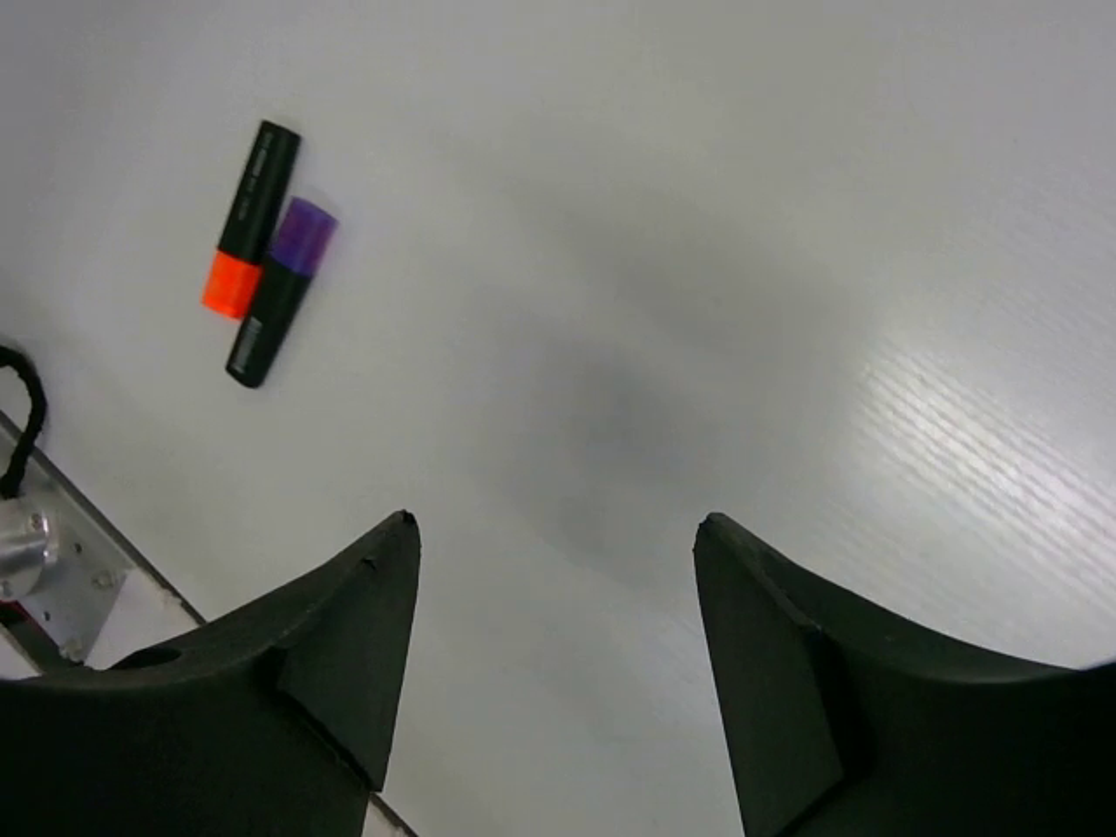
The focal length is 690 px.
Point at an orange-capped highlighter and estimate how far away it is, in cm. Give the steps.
Pixel: (234, 278)
Endpoints: (223, 313), (279, 126)
Size in pixels = sqrt((279 - 223)^2 + (313 - 126)^2) = 195 px
Actual size ≈ 10.3 cm
Depth = focal length * actual size / size in pixels = 690 * 10.3 / 195 = 36.4 cm
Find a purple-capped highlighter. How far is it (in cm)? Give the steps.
Pixel: (304, 234)
Endpoints: (238, 380), (316, 207)
Size in pixels = sqrt((316 - 238)^2 + (380 - 207)^2) = 190 px
Actual size ≈ 10.4 cm
Depth = focal length * actual size / size in pixels = 690 * 10.4 / 190 = 37.8 cm
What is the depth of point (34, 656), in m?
0.460
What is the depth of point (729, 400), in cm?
29.6
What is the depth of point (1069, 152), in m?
0.247
